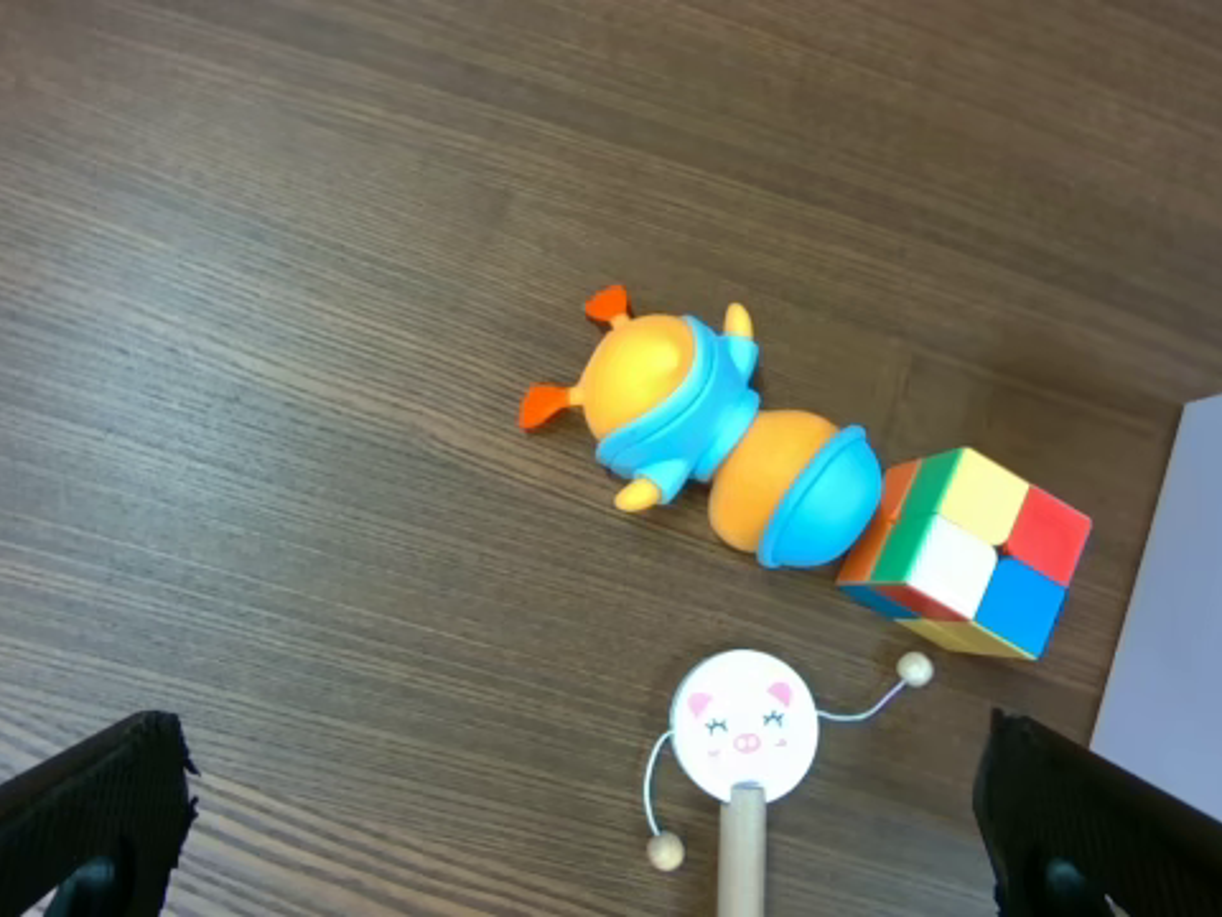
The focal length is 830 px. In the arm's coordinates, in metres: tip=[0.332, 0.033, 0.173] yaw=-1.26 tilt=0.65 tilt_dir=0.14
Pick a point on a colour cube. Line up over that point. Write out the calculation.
Colour cube: at (961, 561)
Going straight down, the gripper lands at: (511, 660)
Error right in the image: about 0.134 m
Error up in the image: about 0.032 m
Image right, in the arm's axes = (cos(yaw), sin(yaw)) = (cos(-1.26), sin(-1.26)) = (0.306, -0.952)
Image up, in the arm's axes = (-sin(yaw), cos(yaw)) = (0.952, 0.306)
Move = error right * image right + error up * image up = 0.134 * (0.306, -0.952) + 0.032 * (0.952, 0.306) = (0.071, -0.118) m
Goal = tip + move = (0.332, 0.033) + (0.071, -0.118) = (0.403, -0.085) m
Distance to move = sqrt(0.071^2 + (-0.118)^2) = 0.138 m
Lined up already (within 0.02 m)? 0.138 >= 0.02, so no
